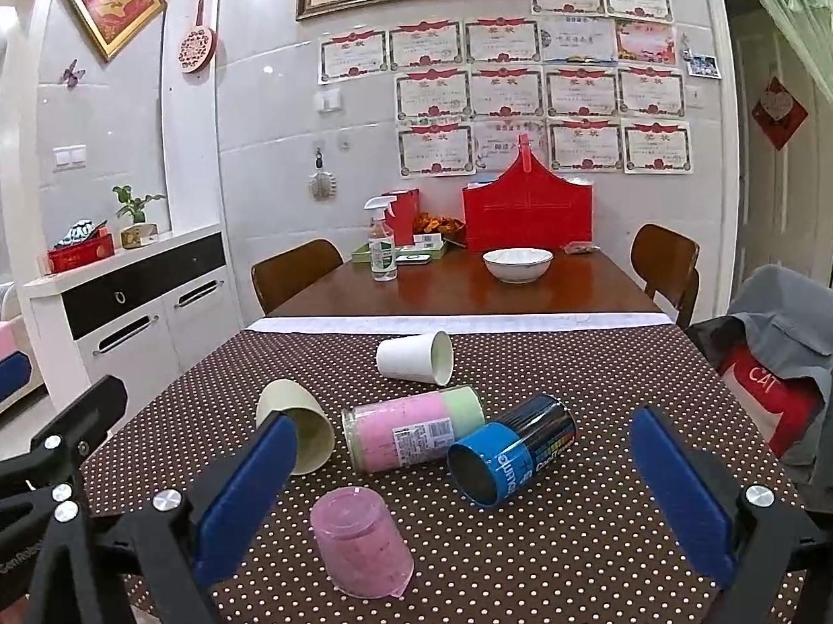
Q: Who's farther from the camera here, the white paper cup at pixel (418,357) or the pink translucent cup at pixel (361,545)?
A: The white paper cup.
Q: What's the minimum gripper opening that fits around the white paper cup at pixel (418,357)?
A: 6.0 centimetres.
